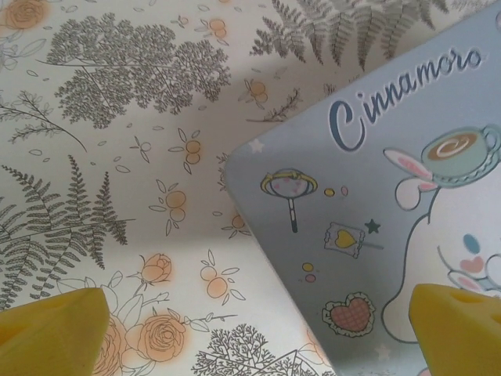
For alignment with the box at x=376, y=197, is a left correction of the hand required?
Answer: No.
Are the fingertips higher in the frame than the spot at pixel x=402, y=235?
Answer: No.
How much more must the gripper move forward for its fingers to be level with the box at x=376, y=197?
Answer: 0.045 meters.
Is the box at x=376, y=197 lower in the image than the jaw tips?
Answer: No.
